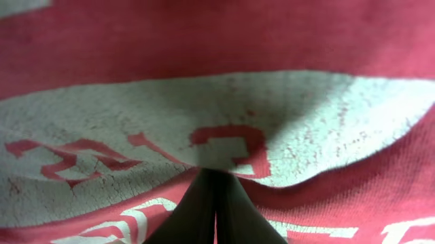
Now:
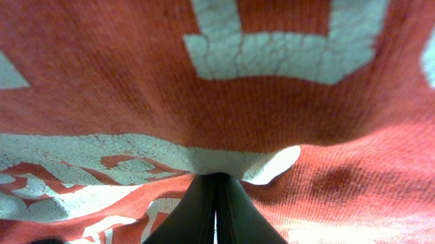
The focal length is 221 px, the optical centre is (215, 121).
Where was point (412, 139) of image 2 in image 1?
out of view
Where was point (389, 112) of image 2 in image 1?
out of view
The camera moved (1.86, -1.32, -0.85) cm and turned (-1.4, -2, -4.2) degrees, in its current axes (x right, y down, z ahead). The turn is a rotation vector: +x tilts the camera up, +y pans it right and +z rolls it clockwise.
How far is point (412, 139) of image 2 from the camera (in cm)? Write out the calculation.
Same point in image 1: out of view, so can't triangulate
Estimated depth: about 7.1 cm
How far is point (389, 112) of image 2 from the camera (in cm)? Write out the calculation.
Same point in image 1: out of view, so can't triangulate
Estimated depth: about 6.6 cm
